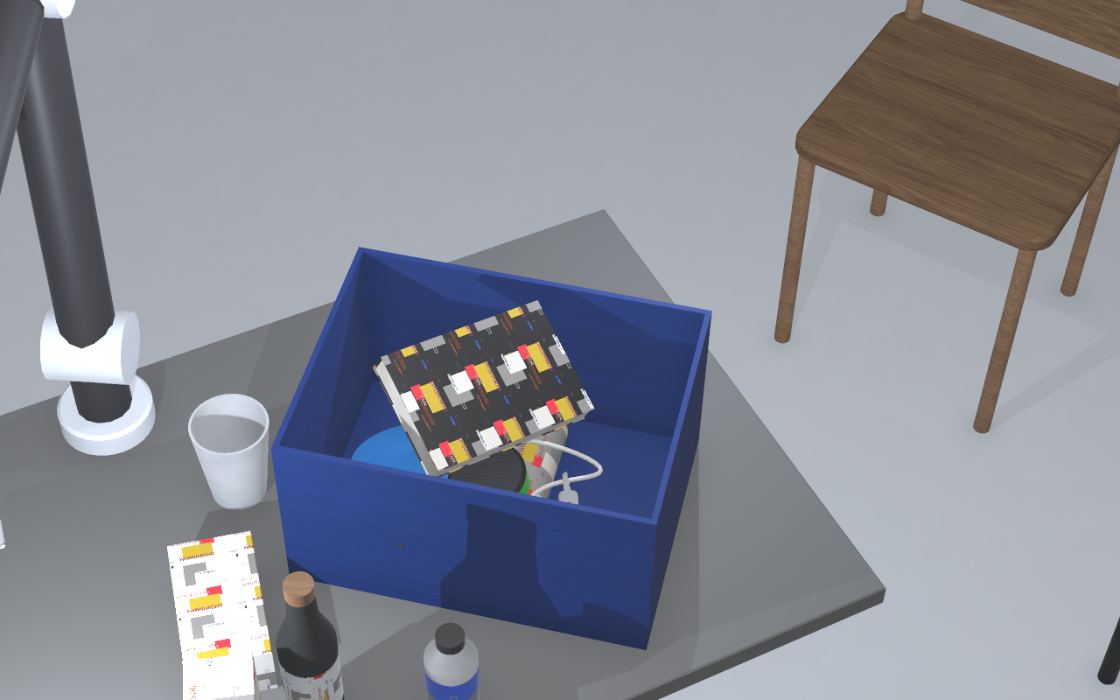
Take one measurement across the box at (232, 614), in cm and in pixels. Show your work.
True size ≈ 8.9 cm
Edge pixels: (177, 624), (263, 609)
Size in pixels = sqrt((263 - 177)^2 + (624 - 609)^2) = 87 px
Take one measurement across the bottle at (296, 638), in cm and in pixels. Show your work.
True size ≈ 5.9 cm
Edge pixels: (275, 641), (335, 633)
Size in pixels = sqrt((335 - 275)^2 + (641 - 633)^2) = 61 px
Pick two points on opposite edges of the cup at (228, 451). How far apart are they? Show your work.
True size ≈ 13.0 cm
Edge pixels: (228, 394), (228, 508)
Size in pixels = 508 - 394 = 114 px
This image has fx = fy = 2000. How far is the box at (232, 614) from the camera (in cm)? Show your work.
Depth = focal length * true size / size in pixels = 2000 * 8.9 / 87 = 204.6 cm
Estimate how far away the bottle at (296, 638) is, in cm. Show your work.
Depth = focal length * true size / size in pixels = 2000 * 5.9 / 61 = 193.4 cm
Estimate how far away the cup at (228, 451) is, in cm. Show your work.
Depth = focal length * true size / size in pixels = 2000 * 13.0 / 114 = 228.1 cm
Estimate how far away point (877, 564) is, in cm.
317.5
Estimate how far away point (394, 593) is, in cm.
216.6
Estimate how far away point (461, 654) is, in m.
2.000
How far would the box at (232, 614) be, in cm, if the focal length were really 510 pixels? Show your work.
Depth = focal length * true size / size in pixels = 510 * 8.9 / 87 = 52.2 cm
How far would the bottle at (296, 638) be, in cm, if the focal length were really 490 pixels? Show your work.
Depth = focal length * true size / size in pixels = 490 * 5.9 / 61 = 47.4 cm
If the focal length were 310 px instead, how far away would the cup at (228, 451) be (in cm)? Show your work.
Depth = focal length * true size / size in pixels = 310 * 13.0 / 114 = 35.4 cm
